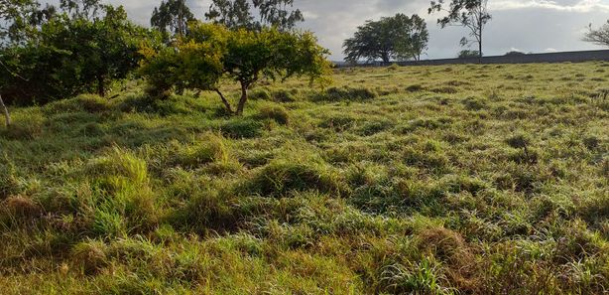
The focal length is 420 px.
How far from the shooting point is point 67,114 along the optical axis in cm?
970

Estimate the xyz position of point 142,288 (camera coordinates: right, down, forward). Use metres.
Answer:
(-1.22, 1.06, 3.16)

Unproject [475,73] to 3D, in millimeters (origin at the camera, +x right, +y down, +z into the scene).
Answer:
(9559, -4101, 23500)

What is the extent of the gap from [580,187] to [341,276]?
11.7 feet

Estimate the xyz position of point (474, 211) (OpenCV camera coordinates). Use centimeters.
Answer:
(178, 66, 441)

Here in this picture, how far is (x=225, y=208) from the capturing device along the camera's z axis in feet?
15.2

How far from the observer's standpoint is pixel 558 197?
4.70 m

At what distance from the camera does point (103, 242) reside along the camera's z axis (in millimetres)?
3924

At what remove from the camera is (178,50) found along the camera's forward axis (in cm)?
1066

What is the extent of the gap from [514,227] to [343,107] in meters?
8.21

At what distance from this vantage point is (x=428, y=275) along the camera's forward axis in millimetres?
3178

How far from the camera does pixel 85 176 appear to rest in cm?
536

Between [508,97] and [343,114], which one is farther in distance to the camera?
[508,97]

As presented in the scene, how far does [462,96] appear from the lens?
1317cm

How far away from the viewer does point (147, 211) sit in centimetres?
448

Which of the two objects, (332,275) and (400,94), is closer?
(332,275)

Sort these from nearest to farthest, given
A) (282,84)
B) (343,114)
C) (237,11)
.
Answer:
(343,114), (282,84), (237,11)

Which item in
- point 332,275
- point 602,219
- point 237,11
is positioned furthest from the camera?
point 237,11

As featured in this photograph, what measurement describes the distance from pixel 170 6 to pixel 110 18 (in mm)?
30529

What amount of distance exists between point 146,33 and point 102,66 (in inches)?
77.5

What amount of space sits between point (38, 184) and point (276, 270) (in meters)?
3.55

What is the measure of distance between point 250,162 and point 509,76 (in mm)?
18425

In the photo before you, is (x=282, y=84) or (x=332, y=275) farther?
(x=282, y=84)
